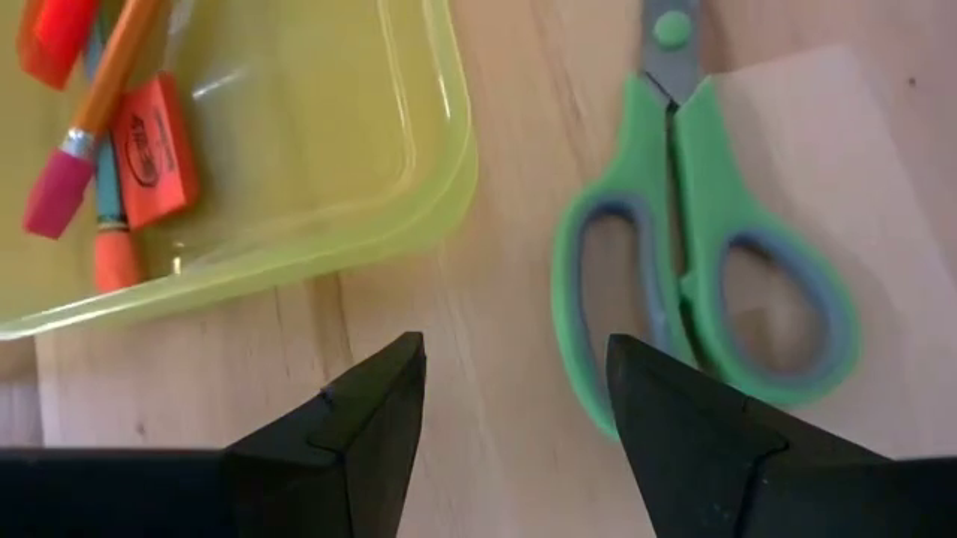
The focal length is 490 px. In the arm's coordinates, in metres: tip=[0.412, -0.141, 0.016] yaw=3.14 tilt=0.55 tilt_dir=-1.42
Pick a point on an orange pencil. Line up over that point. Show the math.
Orange pencil: at (54, 202)
Spot straight below the gripper: (527, 359)
Error right in the image ~ -0.135 m
Error up in the image ~ 0.045 m
Image right, in the arm's axes = (cos(yaw), sin(yaw)) = (cos(3.14), sin(3.14)) = (-1.000, 0.002)
Image up, in the arm's axes = (-sin(yaw), cos(yaw)) = (-0.002, -1.000)
Move = error right * image right + error up * image up = -0.135 * (-1.000, 0.002) + 0.045 * (-0.002, -1.000) = (0.135, -0.045) m
New position = tip + move = (0.412, -0.141) + (0.135, -0.045) = (0.547, -0.186) m
Length of the move = sqrt(0.135**2 + (-0.045)**2) = 0.142 m
Already lined up (within 0.02 m)? 0.142 >= 0.02, so no
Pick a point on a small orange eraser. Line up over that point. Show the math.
Small orange eraser: at (151, 139)
Spot straight below the gripper: (527, 359)
Error right in the image ~ -0.111 m
Error up in the image ~ 0.066 m
Image right, in the arm's axes = (cos(yaw), sin(yaw)) = (cos(3.14), sin(3.14)) = (-1.000, 0.002)
Image up, in the arm's axes = (-sin(yaw), cos(yaw)) = (-0.002, -1.000)
Move = error right * image right + error up * image up = -0.111 * (-1.000, 0.002) + 0.066 * (-0.002, -1.000) = (0.111, -0.066) m
New position = tip + move = (0.412, -0.141) + (0.111, -0.066) = (0.523, -0.207) m
Length of the move = sqrt(0.111**2 + (-0.066)**2) = 0.129 m
Already lined up (within 0.02 m)? 0.129 >= 0.02, so no
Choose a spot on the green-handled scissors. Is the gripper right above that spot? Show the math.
Green-handled scissors: at (669, 94)
Spot straight below the gripper: (527, 359)
Error right in the image ~ 0.044 m
Error up in the image ~ 0.075 m
Image right, in the arm's axes = (cos(yaw), sin(yaw)) = (cos(3.14), sin(3.14)) = (-1.000, 0.002)
Image up, in the arm's axes = (-sin(yaw), cos(yaw)) = (-0.002, -1.000)
Move = error right * image right + error up * image up = 0.044 * (-1.000, 0.002) + 0.075 * (-0.002, -1.000) = (-0.044, -0.075) m
New position = tip + move = (0.412, -0.141) + (-0.044, -0.075) = (0.368, -0.216) m
Length of the move = sqrt((-0.044)**2 + (-0.075)**2) = 0.087 m
Lined up (within 0.02 m)? 0.087 >= 0.02, so no
